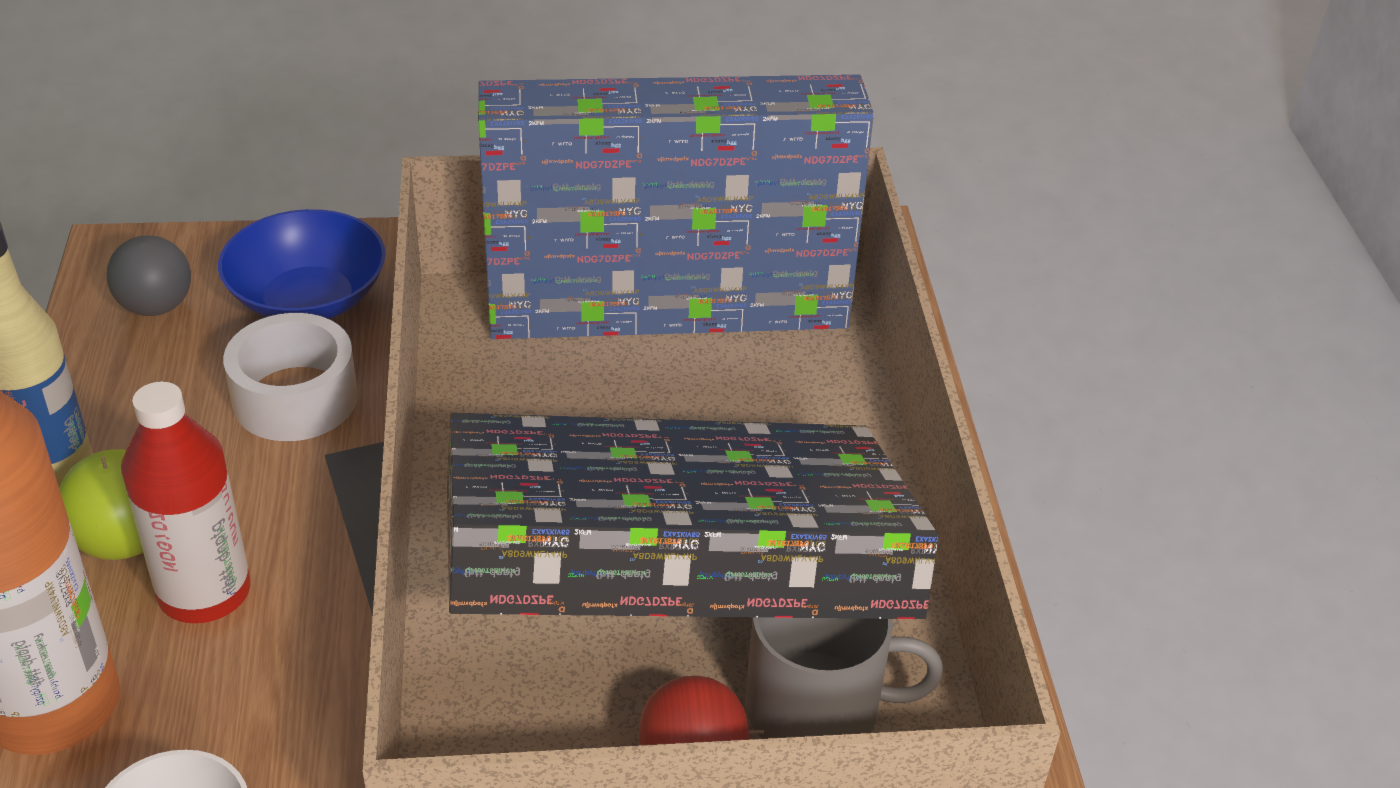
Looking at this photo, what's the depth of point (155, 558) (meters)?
1.12

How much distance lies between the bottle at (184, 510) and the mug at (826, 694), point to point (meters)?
0.43

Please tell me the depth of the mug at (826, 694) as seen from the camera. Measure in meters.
1.05

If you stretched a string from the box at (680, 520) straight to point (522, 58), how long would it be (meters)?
2.18

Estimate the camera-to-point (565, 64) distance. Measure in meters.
3.04

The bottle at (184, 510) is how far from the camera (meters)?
1.09

